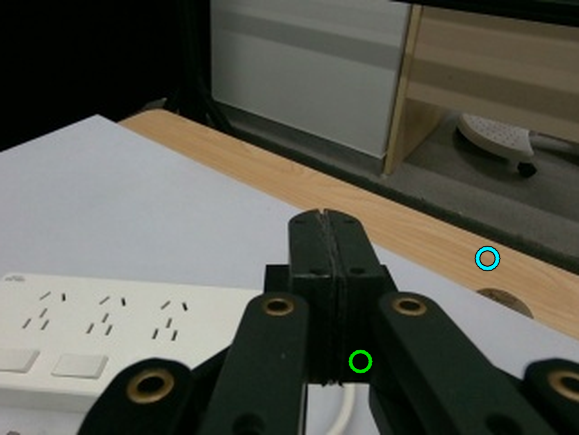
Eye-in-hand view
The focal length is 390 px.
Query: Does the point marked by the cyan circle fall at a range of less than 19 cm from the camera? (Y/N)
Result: N
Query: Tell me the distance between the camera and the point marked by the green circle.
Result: roughly 8.0 cm
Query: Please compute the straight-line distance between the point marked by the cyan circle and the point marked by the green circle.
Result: roughly 33.9 cm
